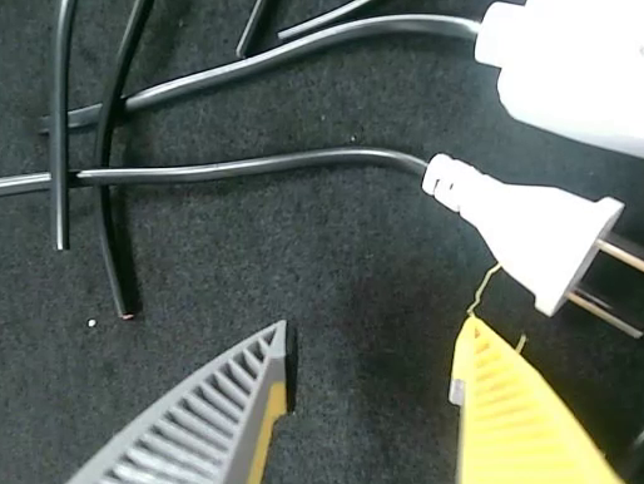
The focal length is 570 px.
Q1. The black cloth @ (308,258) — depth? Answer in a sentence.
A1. Measured from the camera, the black cloth @ (308,258) is 14.2 centimeters away.

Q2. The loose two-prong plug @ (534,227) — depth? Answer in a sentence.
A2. Measured from the camera, the loose two-prong plug @ (534,227) is 11.1 centimeters away.

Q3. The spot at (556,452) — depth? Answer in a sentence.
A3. Measured from the camera, the spot at (556,452) is 8.7 centimeters away.

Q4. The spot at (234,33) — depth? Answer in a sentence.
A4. Measured from the camera, the spot at (234,33) is 15.1 centimeters away.

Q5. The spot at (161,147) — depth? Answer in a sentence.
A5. Measured from the camera, the spot at (161,147) is 15.8 centimeters away.

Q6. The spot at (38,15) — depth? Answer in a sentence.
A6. Measured from the camera, the spot at (38,15) is 17.5 centimeters away.

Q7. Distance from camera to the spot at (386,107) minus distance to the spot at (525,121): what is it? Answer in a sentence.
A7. The distance from the camera to the spot at (386,107) exceeds that to the spot at (525,121) by 2.1 centimeters.

